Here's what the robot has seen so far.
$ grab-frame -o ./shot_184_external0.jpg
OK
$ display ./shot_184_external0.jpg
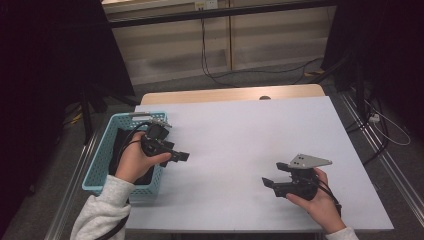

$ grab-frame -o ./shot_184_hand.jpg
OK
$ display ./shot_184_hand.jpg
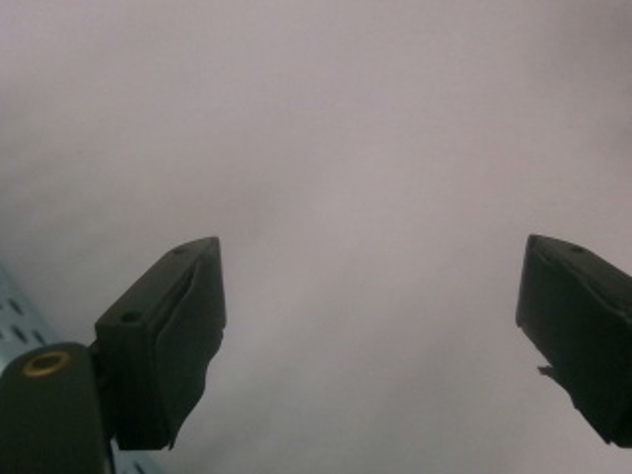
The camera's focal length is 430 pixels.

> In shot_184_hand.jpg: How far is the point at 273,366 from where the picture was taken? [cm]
About 19.3 centimeters.
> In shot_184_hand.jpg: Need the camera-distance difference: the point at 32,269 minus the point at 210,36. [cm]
About -5.0 centimeters.
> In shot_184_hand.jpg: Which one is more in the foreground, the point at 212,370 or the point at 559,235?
The point at 212,370.
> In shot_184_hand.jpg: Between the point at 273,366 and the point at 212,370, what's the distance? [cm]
About 2.7 centimeters.
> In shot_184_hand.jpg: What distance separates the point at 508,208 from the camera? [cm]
About 23.7 centimeters.
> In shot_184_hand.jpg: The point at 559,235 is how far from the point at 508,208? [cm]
About 3.4 centimeters.
